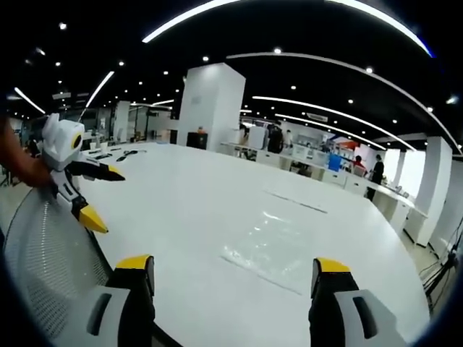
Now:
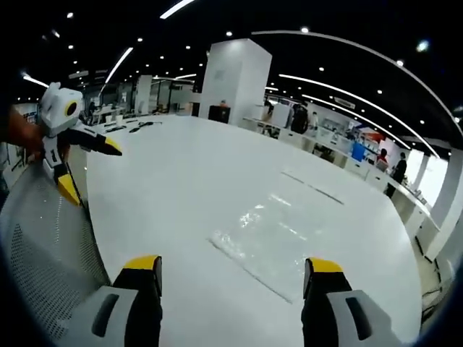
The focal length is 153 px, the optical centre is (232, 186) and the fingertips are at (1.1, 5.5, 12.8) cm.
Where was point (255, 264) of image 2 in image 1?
[265, 270]
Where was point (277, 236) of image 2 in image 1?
[277, 246]
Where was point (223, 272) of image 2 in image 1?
[240, 280]
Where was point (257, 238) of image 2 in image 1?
[262, 249]
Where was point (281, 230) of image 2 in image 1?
[280, 241]
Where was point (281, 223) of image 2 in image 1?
[278, 236]
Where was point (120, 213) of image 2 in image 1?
[129, 238]
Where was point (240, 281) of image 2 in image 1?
[256, 285]
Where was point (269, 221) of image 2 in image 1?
[267, 235]
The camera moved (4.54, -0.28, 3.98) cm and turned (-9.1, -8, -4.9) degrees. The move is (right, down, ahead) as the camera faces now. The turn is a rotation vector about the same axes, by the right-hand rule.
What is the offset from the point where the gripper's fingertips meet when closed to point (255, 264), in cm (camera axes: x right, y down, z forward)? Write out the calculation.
Same point in image 1: (265, 270)
Lens distortion: large, but it mostly cancels out here
With the camera's turn undone = (265, 270) rotated by (9.1, 8, 4.9) degrees = (279, 246)
Shift in x = 279 − 255 = 24 px
Pixels from centre = 279 − 232 = 47 px
Depth = (focal length × move right − pixels from centre × move ahead) ÷ shift = (153 × 4.54 − 47 × 3.98) ÷ 24 = (694.62 − 187.06) ÷ 24 = 507.56 ÷ 24 = 21.1 cm
Right of the camera ≈ 3.6 cm
Down from the camera ≈ 12.1 cm
From the fingertips = (right, down, depth) − fingertips = (3.6, 12.1, 21.1) − (1.1, 5.5, 12.8) = (2.5, 6.6, 8.3) cm
Would the fingertips close on that exact spot? no
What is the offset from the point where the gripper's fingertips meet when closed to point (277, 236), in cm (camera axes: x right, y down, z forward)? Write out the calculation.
Same point in image 1: (277, 246)
Lens distortion: small
With the camera's turn undone = (277, 246) rotated by (9.1, 8, 4.9) degrees = (294, 226)
Shift in x = 294 − 277 = 17 px
Pixels from centre = 294 − 232 = 62 px
Depth = (focal length × move right − pixels from centre × move ahead) ÷ shift = (153 × 4.54 − 62 × 3.98) ÷ 17 = (694.62 − 246.76) ÷ 17 = 447.86 ÷ 17 = 26.3 cm
Right of the camera ≈ 8.4 cm
Down from the camera ≈ 9.3 cm
From the fingertips = (right, down, depth) − fingertips = (8.4, 9.3, 26.3) − (1.1, 5.5, 12.8) = (7.3, 3.8, 13.5) cm
Would the fingertips close on that exact spot? no
